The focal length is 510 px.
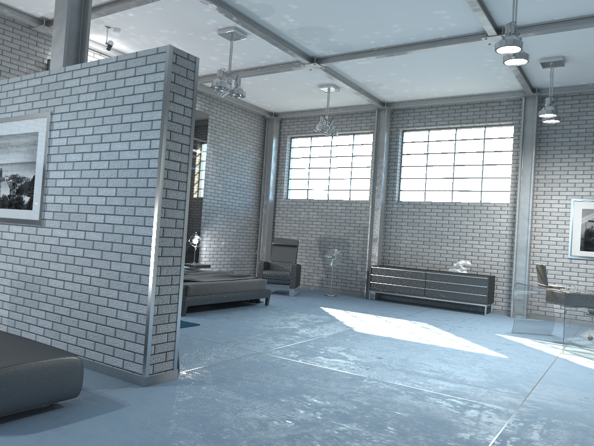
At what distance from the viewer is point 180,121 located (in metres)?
3.91

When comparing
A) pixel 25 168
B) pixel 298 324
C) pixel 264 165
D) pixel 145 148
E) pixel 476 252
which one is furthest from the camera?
pixel 264 165

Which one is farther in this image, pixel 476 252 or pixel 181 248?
pixel 476 252

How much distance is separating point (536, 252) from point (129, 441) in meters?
8.11

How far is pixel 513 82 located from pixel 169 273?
7.26 meters

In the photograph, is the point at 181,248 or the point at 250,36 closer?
the point at 181,248

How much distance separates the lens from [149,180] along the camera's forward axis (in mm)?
3821

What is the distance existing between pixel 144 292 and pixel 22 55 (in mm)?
5390

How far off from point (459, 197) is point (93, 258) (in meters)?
7.64

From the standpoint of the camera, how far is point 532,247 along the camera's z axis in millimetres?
9075

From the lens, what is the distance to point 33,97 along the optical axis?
15.6ft

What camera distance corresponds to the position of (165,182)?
3.80 metres

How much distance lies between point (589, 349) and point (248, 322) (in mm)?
4111

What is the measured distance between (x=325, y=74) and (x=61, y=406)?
22.1 feet

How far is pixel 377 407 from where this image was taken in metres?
3.60

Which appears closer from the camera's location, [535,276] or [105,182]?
[105,182]

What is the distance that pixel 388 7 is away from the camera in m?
6.24

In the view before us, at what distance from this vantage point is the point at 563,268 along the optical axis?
8790 mm

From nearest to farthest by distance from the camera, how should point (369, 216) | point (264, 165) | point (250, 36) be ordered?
point (250, 36)
point (369, 216)
point (264, 165)

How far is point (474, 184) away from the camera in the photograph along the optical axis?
9882 millimetres

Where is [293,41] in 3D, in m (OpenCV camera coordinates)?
(-0.06, -2.66, 7.55)

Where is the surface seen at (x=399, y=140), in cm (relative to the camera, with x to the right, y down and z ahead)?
(210, -170, 1057)

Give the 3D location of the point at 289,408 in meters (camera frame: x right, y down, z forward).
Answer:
(-0.05, 1.25, 3.46)
